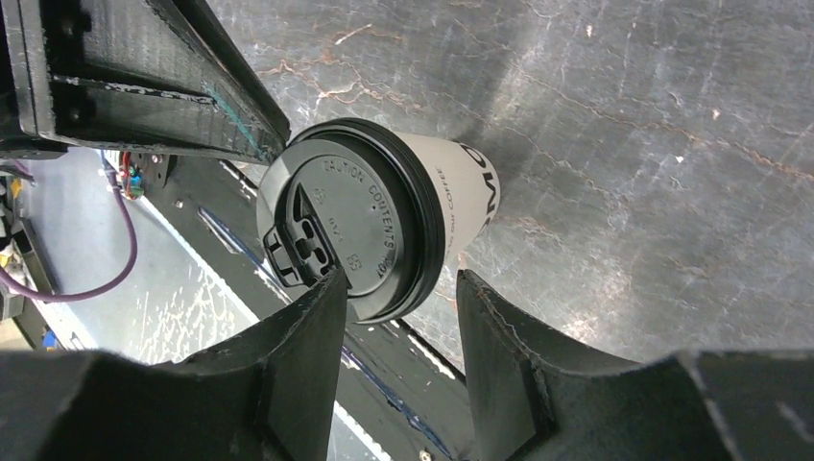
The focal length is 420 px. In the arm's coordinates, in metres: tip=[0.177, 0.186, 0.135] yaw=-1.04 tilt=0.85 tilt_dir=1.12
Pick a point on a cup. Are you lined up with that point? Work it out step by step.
Cup: pixel (380, 197)
Going straight down, the gripper lands at: (414, 271)
Gap right in the image ≈ -0.010 m
Gap up in the image ≈ 0.028 m
Image right, in the arm's axes = (cos(yaw), sin(yaw)) = (cos(-1.04), sin(-1.04)) = (0.506, -0.862)
Image up, in the arm's axes = (-sin(yaw), cos(yaw)) = (0.862, 0.506)
Move = gap right * image right + gap up * image up = -0.010 * (0.506, -0.862) + 0.028 * (0.862, 0.506) = (0.019, 0.023) m
Target = tip + move = (0.177, 0.186) + (0.019, 0.023) = (0.196, 0.209) m
Length of the move = sqrt(0.019^2 + 0.023^2) = 0.030 m
Lined up (within 0.02 m)? 0.030 >= 0.02, so no
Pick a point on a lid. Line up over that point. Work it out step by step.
Lid: pixel (337, 218)
Going straight down, the gripper lands at: (414, 271)
Gap right in the image ≈ -0.032 m
Gap up in the image ≈ 0.018 m
Image right, in the arm's axes = (cos(yaw), sin(yaw)) = (cos(-1.04), sin(-1.04)) = (0.506, -0.862)
Image up, in the arm's axes = (-sin(yaw), cos(yaw)) = (0.862, 0.506)
Move = gap right * image right + gap up * image up = -0.032 * (0.506, -0.862) + 0.018 * (0.862, 0.506) = (-0.001, 0.037) m
Target = tip + move = (0.177, 0.186) + (-0.001, 0.037) = (0.176, 0.223) m
Length of the move = sqrt((-0.001)^2 + 0.037^2) = 0.037 m
Lined up already (within 0.02 m)? 0.037 >= 0.02, so no
